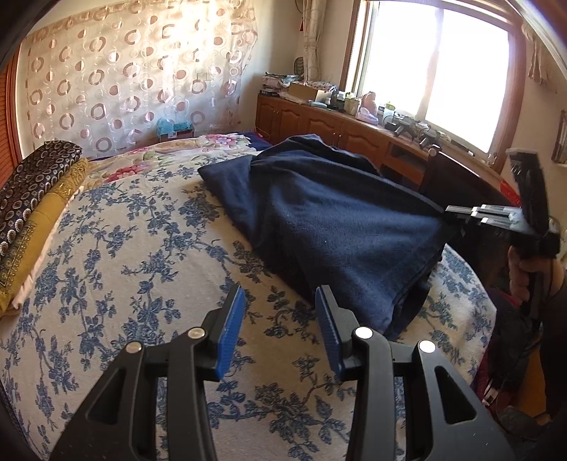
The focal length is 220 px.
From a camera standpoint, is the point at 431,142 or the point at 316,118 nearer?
the point at 431,142

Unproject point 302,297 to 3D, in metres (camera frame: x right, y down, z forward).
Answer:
(0.018, 0.054, 0.188)

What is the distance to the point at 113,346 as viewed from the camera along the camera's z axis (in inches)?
4.70

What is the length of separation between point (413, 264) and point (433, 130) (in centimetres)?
145.4

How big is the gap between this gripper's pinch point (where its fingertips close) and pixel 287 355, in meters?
0.057

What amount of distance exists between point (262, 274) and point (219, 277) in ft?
0.130

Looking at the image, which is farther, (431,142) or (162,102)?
(162,102)

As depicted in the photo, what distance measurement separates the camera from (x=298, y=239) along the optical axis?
0.191 meters

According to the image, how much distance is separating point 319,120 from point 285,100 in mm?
466

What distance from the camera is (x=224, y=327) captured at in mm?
79

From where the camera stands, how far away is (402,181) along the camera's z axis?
115.4 cm

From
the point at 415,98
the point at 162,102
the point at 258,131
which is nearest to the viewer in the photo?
the point at 415,98

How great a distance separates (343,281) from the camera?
0.155m

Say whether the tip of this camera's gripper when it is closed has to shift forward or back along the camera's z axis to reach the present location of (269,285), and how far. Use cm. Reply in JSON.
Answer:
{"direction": "forward", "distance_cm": 6.3}

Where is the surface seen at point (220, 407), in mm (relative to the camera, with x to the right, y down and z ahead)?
(-41, 114, 108)

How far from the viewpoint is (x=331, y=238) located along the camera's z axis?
188mm

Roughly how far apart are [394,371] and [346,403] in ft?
0.301

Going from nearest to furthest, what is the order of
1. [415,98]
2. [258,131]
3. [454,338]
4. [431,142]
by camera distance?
[454,338] < [431,142] < [415,98] < [258,131]

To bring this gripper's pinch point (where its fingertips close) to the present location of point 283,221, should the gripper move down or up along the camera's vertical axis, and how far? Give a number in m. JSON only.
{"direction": "up", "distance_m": 0.049}

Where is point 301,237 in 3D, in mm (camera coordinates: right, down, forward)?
(17, 1, 191)

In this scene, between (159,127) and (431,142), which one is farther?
(159,127)

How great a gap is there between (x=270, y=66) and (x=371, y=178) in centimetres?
222.7

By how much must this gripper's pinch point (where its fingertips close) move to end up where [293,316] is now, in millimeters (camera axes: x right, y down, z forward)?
(10, 32, 42)

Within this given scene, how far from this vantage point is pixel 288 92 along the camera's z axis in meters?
1.621

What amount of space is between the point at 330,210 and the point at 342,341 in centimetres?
17.5

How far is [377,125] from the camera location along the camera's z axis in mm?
1276

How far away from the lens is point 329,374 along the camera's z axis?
0.447 feet
